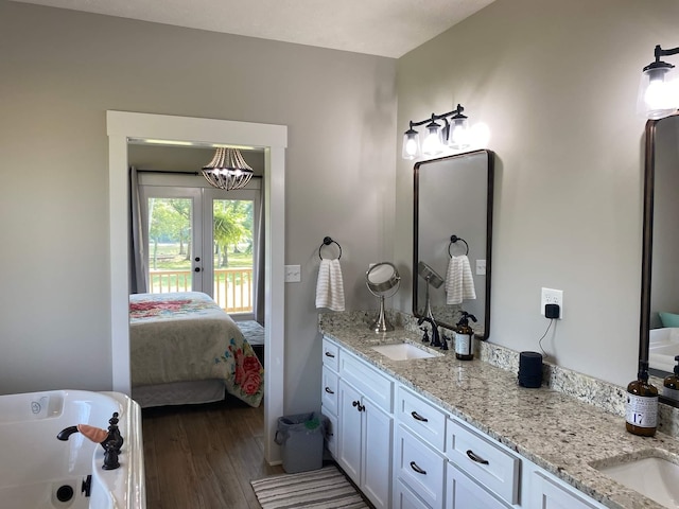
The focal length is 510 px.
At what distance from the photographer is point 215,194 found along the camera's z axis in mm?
6793

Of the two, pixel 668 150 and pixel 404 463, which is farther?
pixel 404 463

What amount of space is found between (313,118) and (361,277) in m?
1.06

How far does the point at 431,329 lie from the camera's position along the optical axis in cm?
296

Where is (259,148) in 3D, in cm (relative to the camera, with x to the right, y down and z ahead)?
(-49, -64, 311)

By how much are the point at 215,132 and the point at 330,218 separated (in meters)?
0.87

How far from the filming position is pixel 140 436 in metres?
2.24

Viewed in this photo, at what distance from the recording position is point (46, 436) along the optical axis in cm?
245

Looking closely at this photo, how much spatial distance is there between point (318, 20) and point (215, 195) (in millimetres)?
4354

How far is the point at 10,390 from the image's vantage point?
8.78ft

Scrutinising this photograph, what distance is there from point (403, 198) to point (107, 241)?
177 centimetres

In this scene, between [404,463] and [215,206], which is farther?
[215,206]

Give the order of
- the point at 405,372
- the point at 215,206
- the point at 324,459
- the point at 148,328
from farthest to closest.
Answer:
the point at 215,206 > the point at 148,328 > the point at 324,459 > the point at 405,372

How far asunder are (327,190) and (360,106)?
58cm

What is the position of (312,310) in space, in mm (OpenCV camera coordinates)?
(-172, 355, 3271)

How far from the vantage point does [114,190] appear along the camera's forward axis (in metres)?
2.75

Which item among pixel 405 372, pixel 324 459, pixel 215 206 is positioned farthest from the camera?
pixel 215 206

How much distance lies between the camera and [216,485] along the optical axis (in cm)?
298

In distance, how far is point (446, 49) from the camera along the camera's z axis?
9.33 ft

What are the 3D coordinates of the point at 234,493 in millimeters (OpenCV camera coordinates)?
(-589, 1348, 2896)

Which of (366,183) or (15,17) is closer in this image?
(15,17)

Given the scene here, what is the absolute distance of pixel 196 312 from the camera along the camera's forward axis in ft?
14.9

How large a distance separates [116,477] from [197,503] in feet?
3.60
